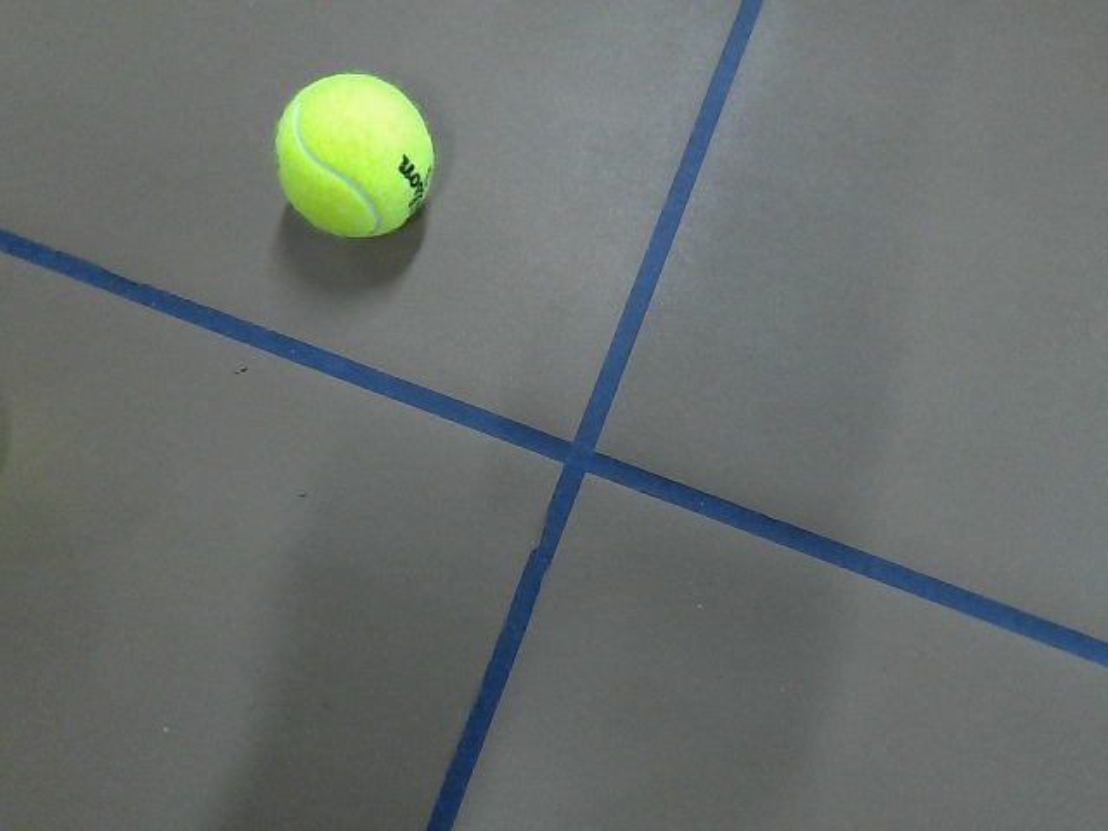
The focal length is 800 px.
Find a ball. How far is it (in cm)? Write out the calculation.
Location: (355, 151)
Endpoints: (354, 75), (354, 236)
Size in the image = 236 - 75 = 161 px
Real size ≈ 6.5 cm
Depth = focal length · real size / size in the image = 800 · 6.5 / 161 = 32.3 cm
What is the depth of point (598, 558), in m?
0.35
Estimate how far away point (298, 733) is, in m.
0.34
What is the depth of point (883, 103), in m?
0.39
